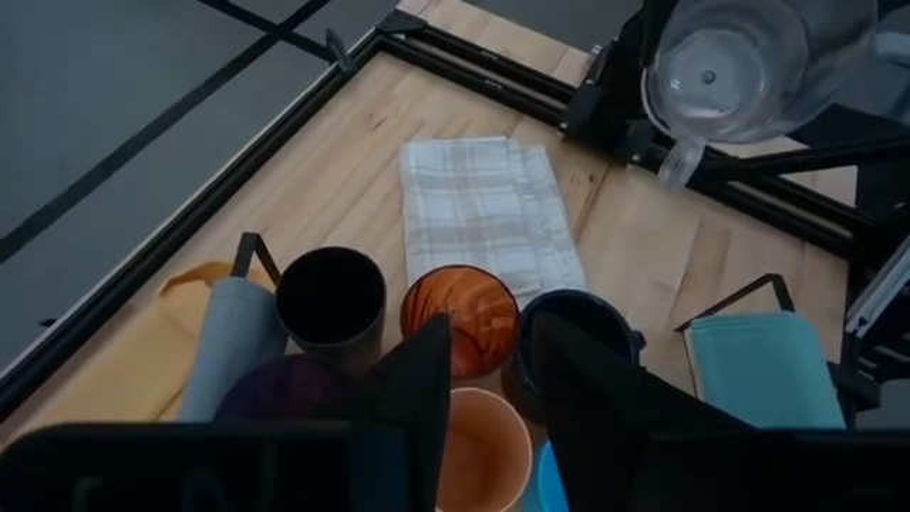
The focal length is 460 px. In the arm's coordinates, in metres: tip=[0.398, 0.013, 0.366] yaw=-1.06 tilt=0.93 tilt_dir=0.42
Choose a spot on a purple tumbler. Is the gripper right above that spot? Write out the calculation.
Purple tumbler: pixel (286, 391)
Spot straight below the gripper: (422, 502)
Offset right in the image ≈ -0.093 m
Offset up in the image ≈ 0.042 m
Image right, in the arm's axes = (cos(yaw), sin(yaw)) = (cos(-1.06), sin(-1.06)) = (0.489, -0.872)
Image up, in the arm's axes = (-sin(yaw), cos(yaw)) = (0.872, 0.489)
Move = offset right · image right + offset up · image up = -0.093 · (0.489, -0.872) + 0.042 · (0.872, 0.489) = (-0.009, 0.102) m
New position = tip + move = (0.398, 0.013) + (-0.009, 0.102) = (0.389, 0.115) m
Length of the move = √((-0.009)² + 0.102²) = 0.102 m
Lined up (within 0.02 m)? 0.102 ≥ 0.02, so no
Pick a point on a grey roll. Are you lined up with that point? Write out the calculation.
Grey roll: pixel (229, 342)
Spot straight below the gripper: (422, 502)
Offset right in the image ≈ -0.135 m
Offset up in the image ≈ 0.074 m
Image right, in the arm's axes = (cos(yaw), sin(yaw)) = (cos(-1.06), sin(-1.06)) = (0.489, -0.872)
Image up, in the arm's axes = (-sin(yaw), cos(yaw)) = (0.872, 0.489)
Move = offset right · image right + offset up · image up = -0.135 · (0.489, -0.872) + 0.074 · (0.872, 0.489) = (-0.001, 0.154) m
New position = tip + move = (0.398, 0.013) + (-0.001, 0.154) = (0.397, 0.167) m
Length of the move = √((-0.001)² + 0.154²) = 0.154 m
Lined up (within 0.02 m)? 0.154 ≥ 0.02, so no
